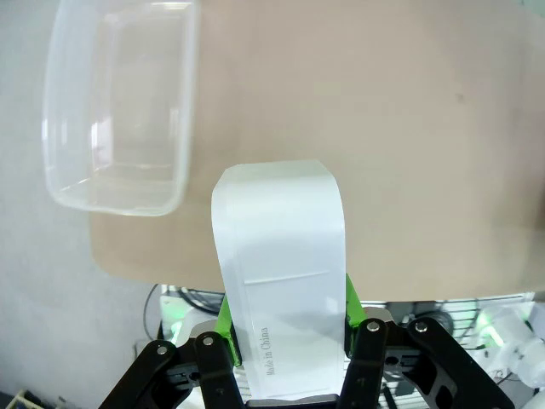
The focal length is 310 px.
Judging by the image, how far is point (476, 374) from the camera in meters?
0.070

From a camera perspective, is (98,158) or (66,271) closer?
(98,158)

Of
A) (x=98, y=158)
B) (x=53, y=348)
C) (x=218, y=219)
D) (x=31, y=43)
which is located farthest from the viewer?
(x=53, y=348)

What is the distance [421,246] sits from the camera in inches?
18.74

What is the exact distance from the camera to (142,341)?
1.537 meters

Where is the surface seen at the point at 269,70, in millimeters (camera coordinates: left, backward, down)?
(4, -413, -198)

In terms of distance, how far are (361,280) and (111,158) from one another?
45.5cm

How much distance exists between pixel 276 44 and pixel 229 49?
2.69 inches

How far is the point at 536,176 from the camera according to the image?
44.0cm

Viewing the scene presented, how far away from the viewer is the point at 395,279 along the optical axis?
0.491 m

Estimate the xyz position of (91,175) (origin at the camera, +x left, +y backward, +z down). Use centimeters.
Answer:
(29.4, -44.1, -5.3)

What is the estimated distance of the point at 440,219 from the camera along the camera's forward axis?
1.522 ft

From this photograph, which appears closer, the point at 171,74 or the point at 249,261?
the point at 249,261

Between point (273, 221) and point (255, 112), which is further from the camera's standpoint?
point (255, 112)

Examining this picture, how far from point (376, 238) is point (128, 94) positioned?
0.454 metres

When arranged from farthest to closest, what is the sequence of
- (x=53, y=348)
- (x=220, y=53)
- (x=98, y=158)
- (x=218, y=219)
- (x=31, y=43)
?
(x=53, y=348) > (x=31, y=43) > (x=98, y=158) > (x=220, y=53) > (x=218, y=219)

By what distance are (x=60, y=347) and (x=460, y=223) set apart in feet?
7.509

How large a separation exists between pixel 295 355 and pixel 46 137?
0.421 metres

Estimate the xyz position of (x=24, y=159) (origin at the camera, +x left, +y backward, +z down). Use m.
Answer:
(1.363, -1.287, -0.268)

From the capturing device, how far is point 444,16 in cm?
38.0

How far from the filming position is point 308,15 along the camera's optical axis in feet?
1.283

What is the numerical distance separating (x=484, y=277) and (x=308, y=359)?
0.545 meters

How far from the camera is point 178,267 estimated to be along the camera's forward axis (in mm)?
491
